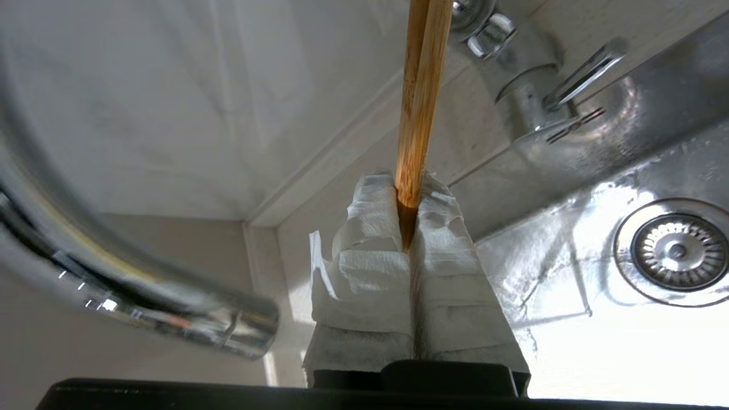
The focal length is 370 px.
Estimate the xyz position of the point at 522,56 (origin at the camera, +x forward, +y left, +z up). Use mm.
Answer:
(250, -107, 102)

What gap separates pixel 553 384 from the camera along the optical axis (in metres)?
0.461

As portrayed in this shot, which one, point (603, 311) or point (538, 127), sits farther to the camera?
point (603, 311)

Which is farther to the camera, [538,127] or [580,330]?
[580,330]

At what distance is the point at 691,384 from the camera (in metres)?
0.372

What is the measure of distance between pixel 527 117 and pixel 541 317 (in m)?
0.331

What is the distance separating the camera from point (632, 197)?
1.376 ft

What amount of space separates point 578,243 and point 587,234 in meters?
0.016

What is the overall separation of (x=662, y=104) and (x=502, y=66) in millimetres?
186

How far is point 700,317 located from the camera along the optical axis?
37.3cm

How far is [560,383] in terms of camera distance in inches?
17.95

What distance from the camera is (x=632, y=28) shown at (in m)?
0.265

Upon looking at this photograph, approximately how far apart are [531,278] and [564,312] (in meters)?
0.057

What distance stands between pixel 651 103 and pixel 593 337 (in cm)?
27.3

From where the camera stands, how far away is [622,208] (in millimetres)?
426

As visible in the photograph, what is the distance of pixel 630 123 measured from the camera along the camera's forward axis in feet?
1.146

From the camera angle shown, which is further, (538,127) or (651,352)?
(651,352)

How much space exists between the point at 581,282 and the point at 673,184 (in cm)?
14.7

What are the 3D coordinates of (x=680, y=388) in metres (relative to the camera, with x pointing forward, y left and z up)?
(0.377, -0.325, -0.189)

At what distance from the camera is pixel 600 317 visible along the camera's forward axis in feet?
1.419

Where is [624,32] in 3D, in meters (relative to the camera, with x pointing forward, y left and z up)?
(0.268, -0.190, 0.128)
